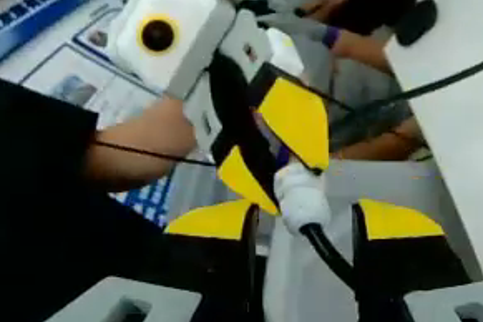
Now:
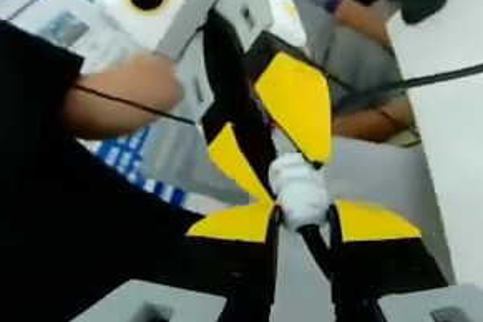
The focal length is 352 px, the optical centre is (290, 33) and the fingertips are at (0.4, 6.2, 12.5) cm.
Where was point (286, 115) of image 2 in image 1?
[286, 130]
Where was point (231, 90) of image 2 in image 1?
[237, 118]
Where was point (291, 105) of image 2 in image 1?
[290, 120]
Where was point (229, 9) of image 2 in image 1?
[233, 48]
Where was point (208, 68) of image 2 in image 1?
[215, 102]
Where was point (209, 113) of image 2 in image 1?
[218, 141]
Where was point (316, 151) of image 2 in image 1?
[315, 159]
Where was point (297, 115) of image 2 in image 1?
[296, 128]
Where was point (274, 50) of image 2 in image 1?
[274, 77]
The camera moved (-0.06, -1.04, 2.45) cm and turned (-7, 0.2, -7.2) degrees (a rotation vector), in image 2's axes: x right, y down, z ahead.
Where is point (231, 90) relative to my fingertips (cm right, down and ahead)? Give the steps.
Match in image 1: (237, 118)
Lens distortion: small
Without the rotation = (237, 118) rotated by (7, -0.2, 7.2) degrees = (229, 67)
Disparity in y = 67 - 90 = -23 px
Pixels from centre = 67 - 33 = 34 px
Depth = (focal length × move down - pixels from centre × move ahead) / disparity = (352 × (-1.04) - 34 × 2.45) / (-23) = (-366.08 - 83.3) / (-23) = -449.38 / (-23) = 19.5 cm
Right of the camera = (x - centre x) × depth / focal length = (231 - 290) × 19.5 / 352 = -3.3 cm
Down from the camera = (y - centre y) × depth / focal length = (90 - 33) × 19.5 / 352 = 3.2 cm
From the fingertips = (right, down, depth) - fingertips = (-3.3, 3.2, 19.5) - (0.4, 6.2, 12.5) = (-3.7, -3.0, 7.0) cm
Between the fingers? no
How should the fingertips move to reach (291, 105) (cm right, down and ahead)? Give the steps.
Match in image 1: (290, 120)
Lens distortion: small
Without the rotation = (290, 120) rotated by (7, -0.2, 7.2) degrees = (281, 75)
Disparity in y = 75 - 105 = -30 px
Pixels from centre = 75 - 33 = 42 px
Depth = (focal length × move down - pixels from centre × move ahead) / disparity = (352 × (-1.04) - 42 × 2.45) / (-30) = (-366.08 - 102.9) / (-30) = -468.98 / (-30) = 15.6 cm
Right of the camera = (x - centre x) × depth / focal length = (291 - 290) × 15.6 / 352 = 0.0 cm
Down from the camera = (y - centre y) × depth / focal length = (105 - 33) × 15.6 / 352 = 3.2 cm
From the fingertips = (right, down, depth) - fingertips = (0.0, 3.2, 15.6) - (0.4, 6.2, 12.5) = (-0.4, -3.0, 3.1) cm
Between the fingers? no
